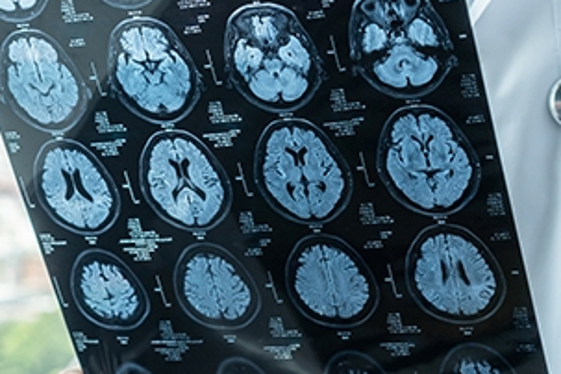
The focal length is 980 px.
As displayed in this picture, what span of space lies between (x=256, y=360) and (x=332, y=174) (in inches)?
7.4

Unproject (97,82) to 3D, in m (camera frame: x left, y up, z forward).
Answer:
(0.15, 0.08, 0.78)

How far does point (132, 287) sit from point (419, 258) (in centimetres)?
25

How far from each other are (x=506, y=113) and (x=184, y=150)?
1.11 ft

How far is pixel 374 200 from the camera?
0.76 m

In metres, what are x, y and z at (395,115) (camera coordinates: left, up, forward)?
(-0.09, 0.05, 0.73)

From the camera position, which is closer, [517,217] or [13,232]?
[517,217]

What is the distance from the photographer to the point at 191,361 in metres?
0.87

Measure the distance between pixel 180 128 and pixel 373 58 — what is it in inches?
6.6

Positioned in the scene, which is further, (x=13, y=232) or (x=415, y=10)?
(x=13, y=232)

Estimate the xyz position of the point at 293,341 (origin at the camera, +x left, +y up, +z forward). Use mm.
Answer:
(-11, -130, 833)

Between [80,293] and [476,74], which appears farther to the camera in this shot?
[80,293]

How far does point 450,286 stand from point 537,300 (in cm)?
22

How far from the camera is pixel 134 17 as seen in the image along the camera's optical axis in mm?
745

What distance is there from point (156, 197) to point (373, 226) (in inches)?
7.2

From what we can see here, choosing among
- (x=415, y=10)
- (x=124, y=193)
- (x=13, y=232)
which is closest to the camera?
(x=415, y=10)

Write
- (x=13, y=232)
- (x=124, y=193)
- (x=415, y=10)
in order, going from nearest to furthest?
(x=415, y=10) < (x=124, y=193) < (x=13, y=232)

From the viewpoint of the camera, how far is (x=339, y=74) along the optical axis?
73cm

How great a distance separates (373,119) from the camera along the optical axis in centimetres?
73

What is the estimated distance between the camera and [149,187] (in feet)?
2.66

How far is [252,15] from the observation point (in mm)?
723

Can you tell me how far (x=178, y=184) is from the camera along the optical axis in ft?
2.64

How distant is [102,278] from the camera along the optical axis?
859 millimetres
